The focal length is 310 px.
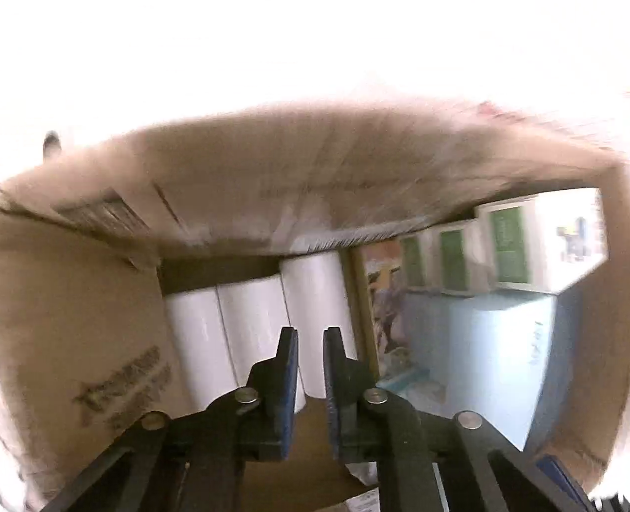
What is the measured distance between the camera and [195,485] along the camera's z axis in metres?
0.047

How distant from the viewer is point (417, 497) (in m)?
0.052

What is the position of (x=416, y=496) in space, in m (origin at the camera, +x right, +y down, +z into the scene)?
(0.024, 0.057, 0.053)

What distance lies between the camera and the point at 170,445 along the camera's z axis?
0.196 feet

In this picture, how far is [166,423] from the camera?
66 millimetres

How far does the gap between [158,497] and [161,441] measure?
1.6cm

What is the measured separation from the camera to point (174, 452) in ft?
0.199

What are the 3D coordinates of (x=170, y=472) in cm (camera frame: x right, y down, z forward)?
(-3.6, 5.4, 5.6)

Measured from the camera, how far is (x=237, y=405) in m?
0.075

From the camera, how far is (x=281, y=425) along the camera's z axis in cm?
7.2

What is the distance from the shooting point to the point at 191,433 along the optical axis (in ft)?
0.212

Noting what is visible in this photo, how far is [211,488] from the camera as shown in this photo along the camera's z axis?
0.047 m

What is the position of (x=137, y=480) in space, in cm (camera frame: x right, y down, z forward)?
(-3.9, 4.9, 4.5)
